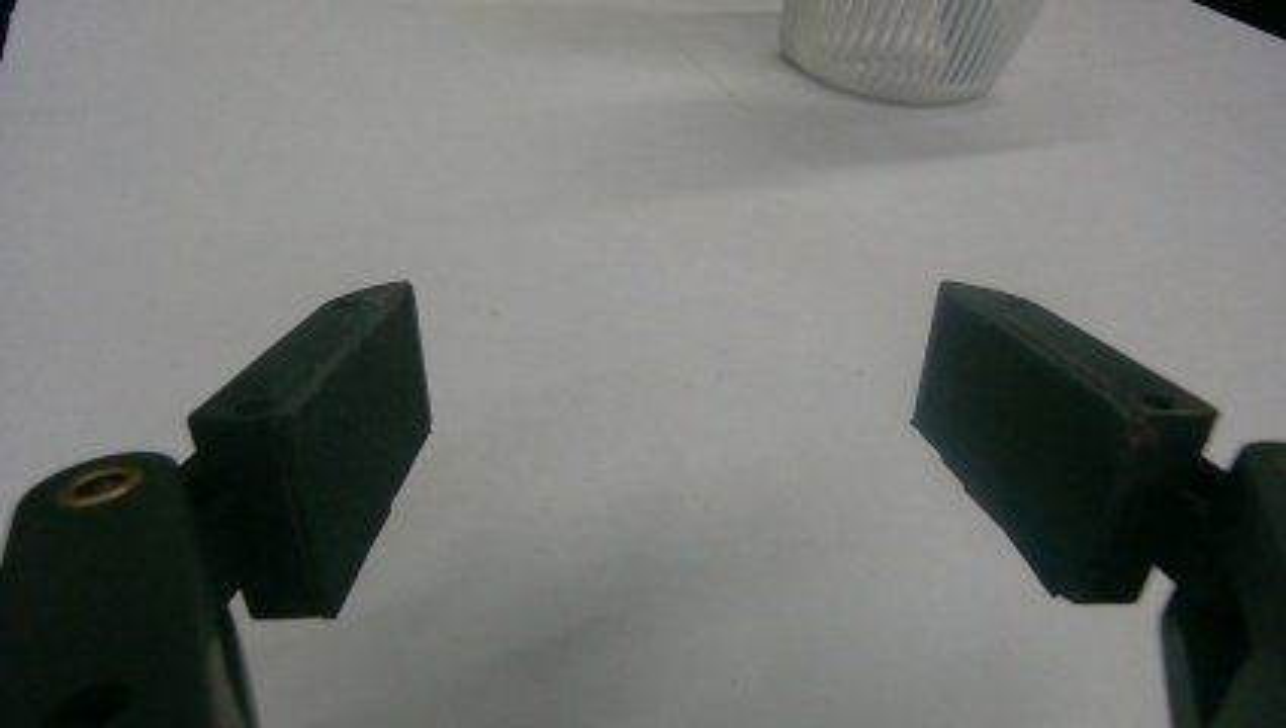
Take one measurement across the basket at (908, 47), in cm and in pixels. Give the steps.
True size ≈ 11.7 cm
Edge pixels: (781, 53), (1014, 53)
Size in the image = 1014 - 781 = 233 px
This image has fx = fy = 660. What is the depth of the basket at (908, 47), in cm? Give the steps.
Distance from the camera = focal length * true size / size in the image = 660 * 11.7 / 233 = 33.1 cm
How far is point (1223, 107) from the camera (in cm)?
40.5
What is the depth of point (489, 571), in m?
0.131
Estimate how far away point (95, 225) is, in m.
0.185
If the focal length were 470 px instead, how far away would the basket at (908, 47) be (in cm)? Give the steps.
Distance from the camera = focal length * true size / size in the image = 470 * 11.7 / 233 = 23.6 cm
